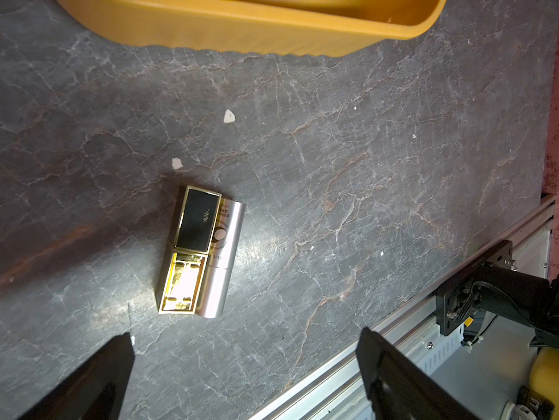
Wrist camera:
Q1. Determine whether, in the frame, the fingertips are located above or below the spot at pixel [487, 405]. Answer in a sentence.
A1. The fingertips appear above the spot at pixel [487, 405] in the frame.

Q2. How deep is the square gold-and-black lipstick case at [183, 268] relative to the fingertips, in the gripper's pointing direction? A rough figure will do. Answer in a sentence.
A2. Counting only the direction the gripper points, the square gold-and-black lipstick case is ahead of the jaw tips by 5 cm.

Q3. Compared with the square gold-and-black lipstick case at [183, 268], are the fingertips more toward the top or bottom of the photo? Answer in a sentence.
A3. The fingertips are closer to the bottom edge than the square gold-and-black lipstick case at [183, 268].

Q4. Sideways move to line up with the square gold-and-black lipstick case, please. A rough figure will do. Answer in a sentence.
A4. Measured left/right from the fingertips, the square gold-and-black lipstick case sits 4 cm left.

